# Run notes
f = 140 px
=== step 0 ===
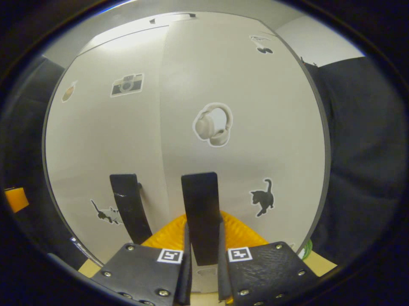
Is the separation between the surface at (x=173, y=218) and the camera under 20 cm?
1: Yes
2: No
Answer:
1
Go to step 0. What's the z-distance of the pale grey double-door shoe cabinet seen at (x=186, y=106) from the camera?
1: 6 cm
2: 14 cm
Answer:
2
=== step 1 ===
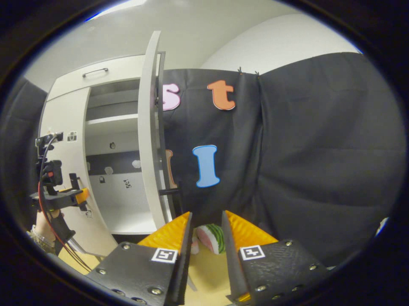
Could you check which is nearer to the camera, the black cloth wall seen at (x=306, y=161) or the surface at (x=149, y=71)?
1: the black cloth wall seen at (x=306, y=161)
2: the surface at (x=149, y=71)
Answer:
2
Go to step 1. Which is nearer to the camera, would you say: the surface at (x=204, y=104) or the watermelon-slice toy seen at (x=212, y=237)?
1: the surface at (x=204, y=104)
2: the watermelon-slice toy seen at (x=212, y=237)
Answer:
2
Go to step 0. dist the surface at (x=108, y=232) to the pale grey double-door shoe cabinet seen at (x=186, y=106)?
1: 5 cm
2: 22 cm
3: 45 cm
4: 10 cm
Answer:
2
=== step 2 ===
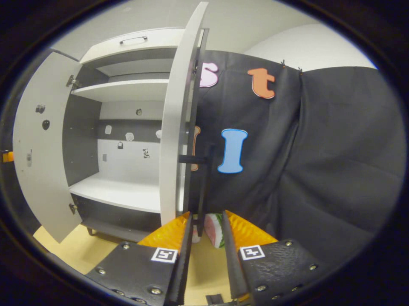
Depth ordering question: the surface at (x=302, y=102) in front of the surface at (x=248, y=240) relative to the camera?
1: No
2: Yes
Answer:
1
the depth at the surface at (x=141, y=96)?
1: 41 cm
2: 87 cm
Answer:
1
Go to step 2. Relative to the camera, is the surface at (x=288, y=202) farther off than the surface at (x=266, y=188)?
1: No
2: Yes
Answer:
1
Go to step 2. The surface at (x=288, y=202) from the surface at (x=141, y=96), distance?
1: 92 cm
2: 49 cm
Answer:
1
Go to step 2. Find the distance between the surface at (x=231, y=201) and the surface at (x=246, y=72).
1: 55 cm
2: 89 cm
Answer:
2
